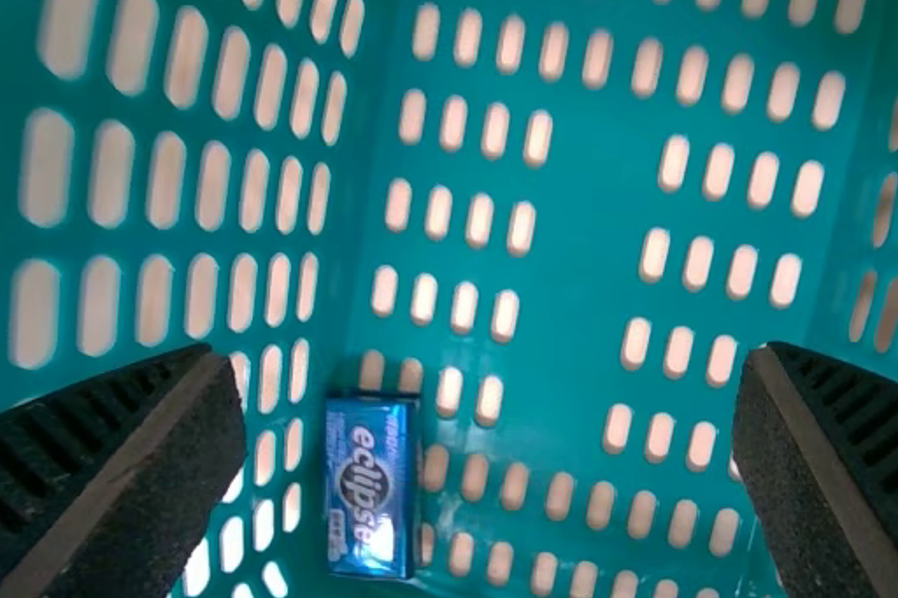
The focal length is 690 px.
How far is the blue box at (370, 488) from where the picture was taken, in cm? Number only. 28.4
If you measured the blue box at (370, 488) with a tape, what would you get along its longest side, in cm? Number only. 7.8
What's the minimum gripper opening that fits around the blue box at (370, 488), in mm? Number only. 37
